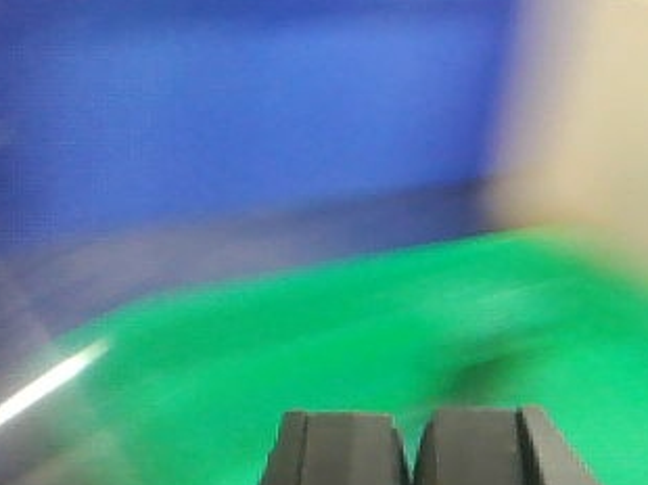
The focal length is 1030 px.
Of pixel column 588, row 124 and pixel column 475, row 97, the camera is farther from pixel column 475, row 97.
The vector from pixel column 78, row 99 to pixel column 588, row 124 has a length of 32 cm.
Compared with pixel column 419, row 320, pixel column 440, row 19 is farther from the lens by 15 cm.
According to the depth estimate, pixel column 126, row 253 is 62 cm from the camera.
